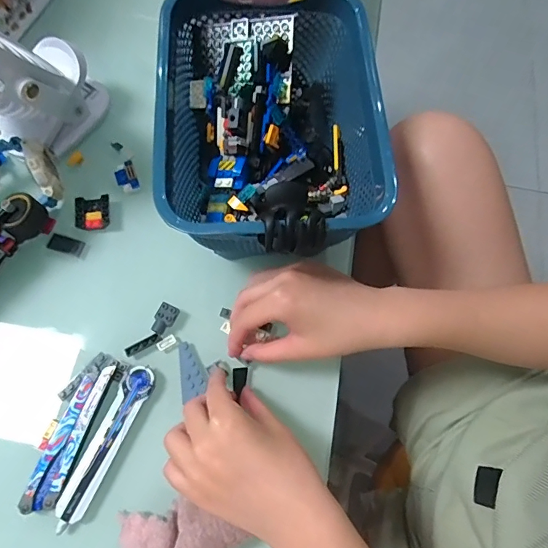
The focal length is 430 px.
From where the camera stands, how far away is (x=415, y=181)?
0.41 metres

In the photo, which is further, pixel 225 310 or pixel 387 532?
pixel 387 532

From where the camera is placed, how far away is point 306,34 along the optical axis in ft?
1.36

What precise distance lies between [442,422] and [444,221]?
0.23 m

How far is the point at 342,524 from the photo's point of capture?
26.5 centimetres

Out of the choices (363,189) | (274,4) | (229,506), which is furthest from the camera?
(274,4)

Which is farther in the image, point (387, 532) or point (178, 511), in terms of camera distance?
point (387, 532)

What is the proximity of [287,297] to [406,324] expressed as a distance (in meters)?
0.09

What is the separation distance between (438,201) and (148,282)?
0.28 metres

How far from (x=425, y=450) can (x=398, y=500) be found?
0.07 m

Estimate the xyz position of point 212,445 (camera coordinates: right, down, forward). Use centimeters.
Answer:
(-3.9, 10.9, 27.4)

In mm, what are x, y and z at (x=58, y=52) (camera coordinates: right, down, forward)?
(-205, -211, 409)

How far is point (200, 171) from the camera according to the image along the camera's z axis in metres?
0.41

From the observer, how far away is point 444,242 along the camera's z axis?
1.360ft

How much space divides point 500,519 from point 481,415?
0.333 feet

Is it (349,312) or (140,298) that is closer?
(349,312)

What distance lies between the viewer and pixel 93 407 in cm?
34.3

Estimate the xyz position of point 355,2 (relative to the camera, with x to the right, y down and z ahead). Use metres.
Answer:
(0.071, -0.236, 0.373)

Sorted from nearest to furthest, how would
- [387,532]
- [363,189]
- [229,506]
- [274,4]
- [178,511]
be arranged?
1. [229,506]
2. [178,511]
3. [363,189]
4. [274,4]
5. [387,532]

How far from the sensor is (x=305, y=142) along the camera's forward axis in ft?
1.27

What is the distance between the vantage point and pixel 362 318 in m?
0.31

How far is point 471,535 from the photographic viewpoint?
1.187 feet

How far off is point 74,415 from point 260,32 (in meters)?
0.35
